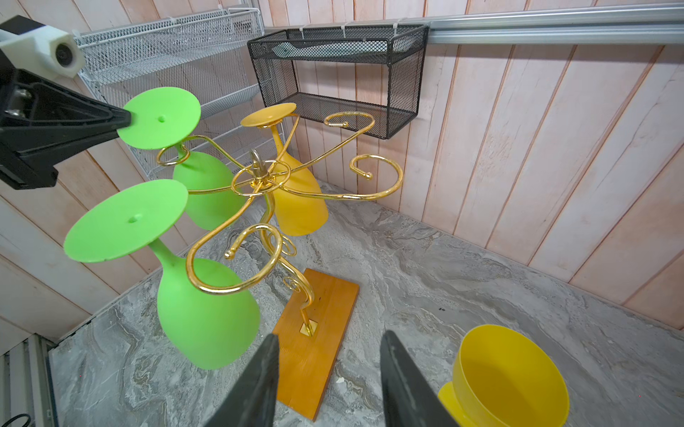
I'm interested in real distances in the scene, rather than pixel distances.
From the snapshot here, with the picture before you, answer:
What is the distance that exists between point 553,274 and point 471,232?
0.158 m

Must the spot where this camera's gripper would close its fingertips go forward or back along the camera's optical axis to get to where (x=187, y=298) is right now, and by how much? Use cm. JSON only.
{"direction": "forward", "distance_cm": 11.1}

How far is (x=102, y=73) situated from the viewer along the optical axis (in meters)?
0.389

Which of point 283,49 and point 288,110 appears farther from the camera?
point 283,49

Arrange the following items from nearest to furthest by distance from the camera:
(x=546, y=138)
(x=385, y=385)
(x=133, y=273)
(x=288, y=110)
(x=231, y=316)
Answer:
(x=385, y=385), (x=231, y=316), (x=288, y=110), (x=546, y=138), (x=133, y=273)

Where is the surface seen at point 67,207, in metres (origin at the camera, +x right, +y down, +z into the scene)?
(-0.532, -0.005, 0.486)

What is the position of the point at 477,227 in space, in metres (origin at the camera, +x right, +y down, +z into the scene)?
(0.337, 0.035, 0.536)

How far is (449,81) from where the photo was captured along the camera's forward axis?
43.5cm

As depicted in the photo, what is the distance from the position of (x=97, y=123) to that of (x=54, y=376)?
1.719ft

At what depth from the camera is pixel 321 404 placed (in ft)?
1.184

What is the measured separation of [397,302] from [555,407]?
258 mm

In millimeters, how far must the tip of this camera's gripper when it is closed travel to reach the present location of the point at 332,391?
350

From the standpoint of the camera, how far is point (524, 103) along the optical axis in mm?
382

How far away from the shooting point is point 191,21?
0.468 meters

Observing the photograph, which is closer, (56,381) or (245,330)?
(245,330)

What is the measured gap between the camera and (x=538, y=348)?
23.2 cm

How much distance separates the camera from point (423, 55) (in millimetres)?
392

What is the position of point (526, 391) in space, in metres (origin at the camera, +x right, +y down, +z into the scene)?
(0.207, 0.176, 0.248)

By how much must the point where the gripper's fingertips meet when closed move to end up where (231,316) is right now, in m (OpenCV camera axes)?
(-0.094, 0.045, 0.136)

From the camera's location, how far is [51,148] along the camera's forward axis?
0.655ft

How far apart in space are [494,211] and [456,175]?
0.103 meters

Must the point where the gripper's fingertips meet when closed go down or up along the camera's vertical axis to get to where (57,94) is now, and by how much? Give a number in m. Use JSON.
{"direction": "up", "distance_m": 0.142}

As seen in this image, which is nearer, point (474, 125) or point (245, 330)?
point (245, 330)

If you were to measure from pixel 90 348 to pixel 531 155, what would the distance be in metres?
0.892

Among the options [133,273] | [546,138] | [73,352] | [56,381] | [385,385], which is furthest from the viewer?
[133,273]

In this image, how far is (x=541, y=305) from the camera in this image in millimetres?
425

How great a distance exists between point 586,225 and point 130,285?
99.7 cm
